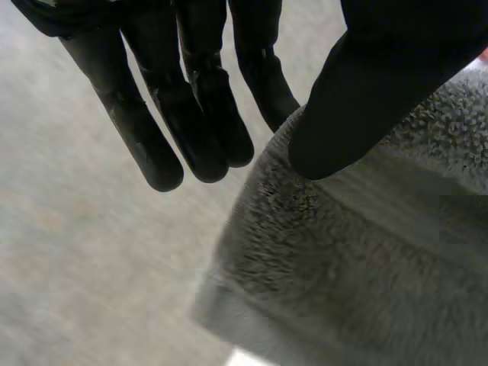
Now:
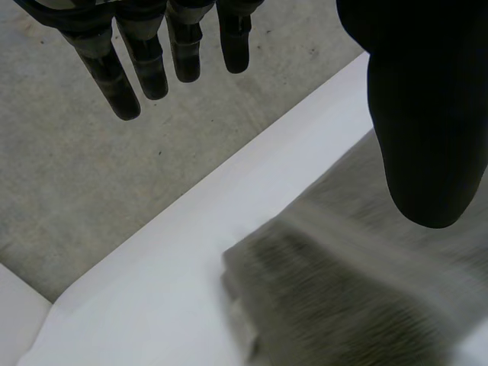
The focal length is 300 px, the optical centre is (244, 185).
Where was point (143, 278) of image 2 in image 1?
out of view
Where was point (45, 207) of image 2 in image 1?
out of view
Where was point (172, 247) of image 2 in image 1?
out of view
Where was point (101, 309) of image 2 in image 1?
out of view
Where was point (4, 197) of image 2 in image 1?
out of view
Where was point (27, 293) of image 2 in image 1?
out of view
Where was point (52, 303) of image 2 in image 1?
out of view
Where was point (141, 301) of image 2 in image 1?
out of view
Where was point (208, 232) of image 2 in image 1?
out of view
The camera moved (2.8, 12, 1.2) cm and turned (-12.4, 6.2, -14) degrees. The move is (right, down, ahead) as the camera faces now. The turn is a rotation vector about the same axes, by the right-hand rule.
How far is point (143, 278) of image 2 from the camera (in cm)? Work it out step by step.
Same point in image 1: out of view, so can't triangulate
Depth ~ 42.5 cm
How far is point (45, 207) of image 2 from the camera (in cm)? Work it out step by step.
Same point in image 1: out of view, so can't triangulate
Depth ~ 57.1 cm
